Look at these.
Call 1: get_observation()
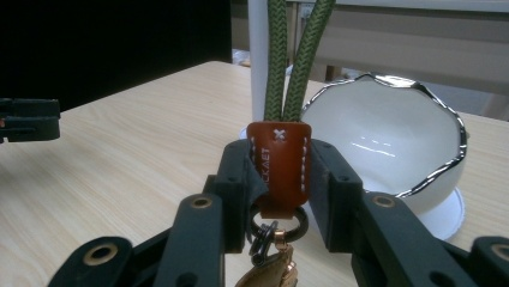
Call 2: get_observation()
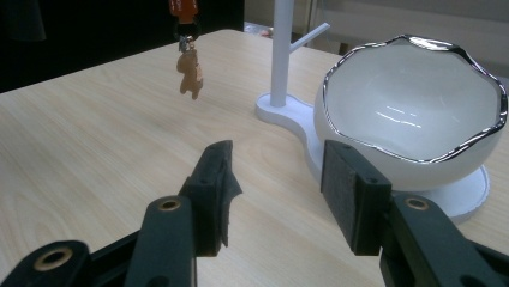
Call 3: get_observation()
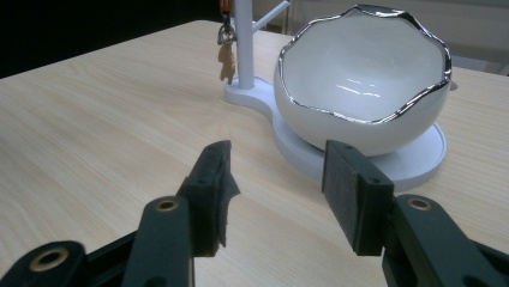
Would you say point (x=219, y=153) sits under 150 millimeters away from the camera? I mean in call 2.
yep

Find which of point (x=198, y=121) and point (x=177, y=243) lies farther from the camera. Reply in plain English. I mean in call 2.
Point (x=198, y=121) lies farther out.

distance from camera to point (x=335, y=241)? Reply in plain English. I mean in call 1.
Roughly 78 millimeters.

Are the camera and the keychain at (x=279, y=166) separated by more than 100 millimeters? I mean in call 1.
nope

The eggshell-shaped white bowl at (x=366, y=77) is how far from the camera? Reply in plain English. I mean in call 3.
Estimated at 252 millimeters.

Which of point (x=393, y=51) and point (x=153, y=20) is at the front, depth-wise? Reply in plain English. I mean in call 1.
Going with point (x=153, y=20).

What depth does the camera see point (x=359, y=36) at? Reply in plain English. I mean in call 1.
1503 millimeters.

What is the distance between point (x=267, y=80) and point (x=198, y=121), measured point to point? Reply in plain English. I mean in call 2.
~153 millimeters

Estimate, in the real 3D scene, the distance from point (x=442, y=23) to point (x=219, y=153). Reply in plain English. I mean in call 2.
The distance is about 1650 millimeters.

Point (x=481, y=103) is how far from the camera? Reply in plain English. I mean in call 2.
It's about 193 millimeters away.

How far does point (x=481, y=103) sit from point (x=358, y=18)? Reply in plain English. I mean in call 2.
Around 1549 millimeters.

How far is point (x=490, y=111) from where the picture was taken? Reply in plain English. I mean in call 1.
About 1524 millimeters from the camera.

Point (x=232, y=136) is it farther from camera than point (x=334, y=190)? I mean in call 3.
yep

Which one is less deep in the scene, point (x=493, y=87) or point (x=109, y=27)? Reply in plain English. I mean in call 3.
Point (x=493, y=87), by the look of it.

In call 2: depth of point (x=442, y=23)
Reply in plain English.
It's 1294 millimeters away.

